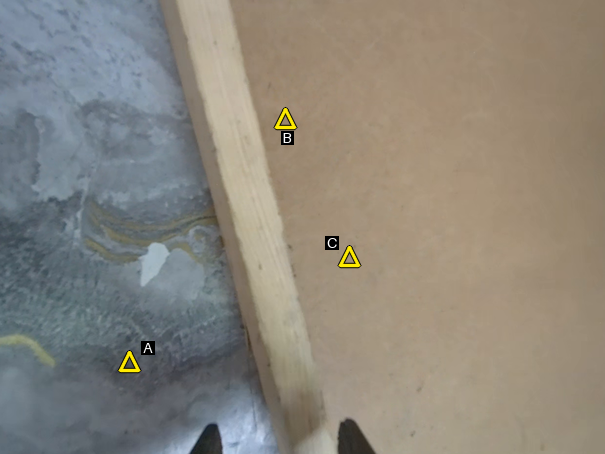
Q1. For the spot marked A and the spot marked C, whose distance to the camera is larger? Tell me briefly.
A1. the spot marked C

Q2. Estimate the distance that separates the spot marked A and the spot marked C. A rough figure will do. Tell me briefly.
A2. 0.08 metres

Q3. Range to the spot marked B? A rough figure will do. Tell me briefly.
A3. 0.10 metres, roughly.

